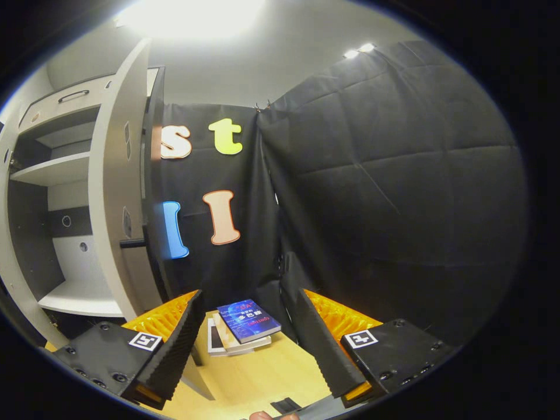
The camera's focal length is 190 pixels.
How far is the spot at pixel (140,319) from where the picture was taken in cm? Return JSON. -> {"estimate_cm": 7.1}
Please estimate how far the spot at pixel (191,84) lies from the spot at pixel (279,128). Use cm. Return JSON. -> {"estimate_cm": 72.6}
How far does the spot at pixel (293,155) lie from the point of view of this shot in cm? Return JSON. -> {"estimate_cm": 88.3}
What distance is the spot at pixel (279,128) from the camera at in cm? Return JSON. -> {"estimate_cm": 95.3}
